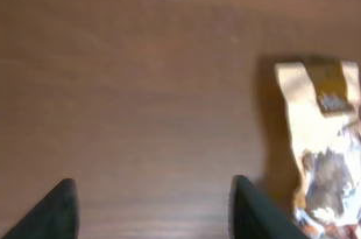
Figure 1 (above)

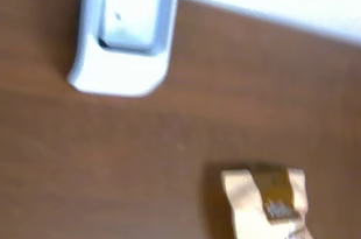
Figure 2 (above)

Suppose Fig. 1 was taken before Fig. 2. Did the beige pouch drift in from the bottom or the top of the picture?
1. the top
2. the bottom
1
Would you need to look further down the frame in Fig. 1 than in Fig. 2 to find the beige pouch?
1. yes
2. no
2
